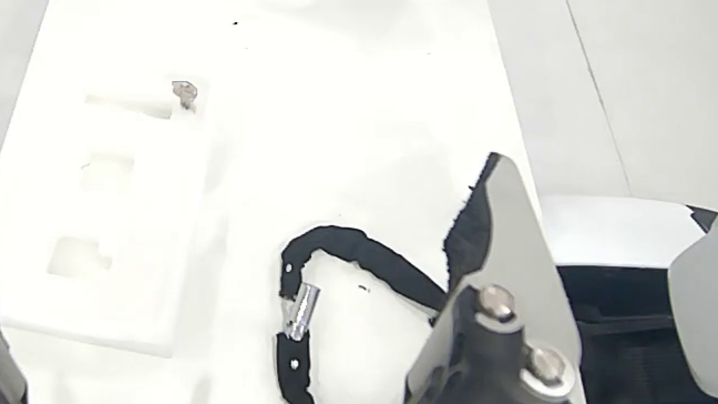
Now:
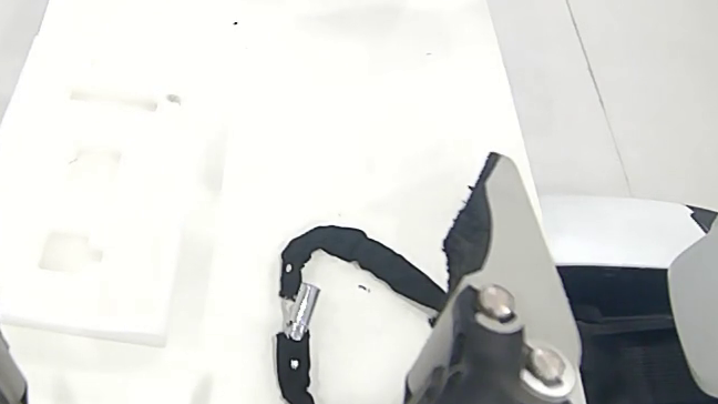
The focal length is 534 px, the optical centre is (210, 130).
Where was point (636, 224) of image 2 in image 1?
[636, 224]
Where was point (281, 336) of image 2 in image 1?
[282, 337]
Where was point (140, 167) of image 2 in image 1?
[140, 167]
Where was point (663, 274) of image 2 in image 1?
[663, 274]
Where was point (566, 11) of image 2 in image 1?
[566, 11]
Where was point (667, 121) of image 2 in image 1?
[667, 121]
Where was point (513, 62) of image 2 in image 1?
[513, 62]
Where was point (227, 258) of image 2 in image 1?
[228, 258]
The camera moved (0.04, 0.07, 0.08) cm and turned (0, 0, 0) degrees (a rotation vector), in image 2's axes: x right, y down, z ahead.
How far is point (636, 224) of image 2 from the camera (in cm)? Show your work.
In image 1: (636, 224)
Lens distortion: too large to triangulate
Depth by eye ≈ 87.7 cm
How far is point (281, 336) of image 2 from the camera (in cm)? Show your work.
In image 1: (282, 337)
Lens distortion: small
Corrected for the turn = (282, 337) rotated by (0, 0, 0) degrees = (282, 337)
Shift in x = 282 - 281 = 1 px, too small to triangulate
Depth by eye ≈ 47.6 cm
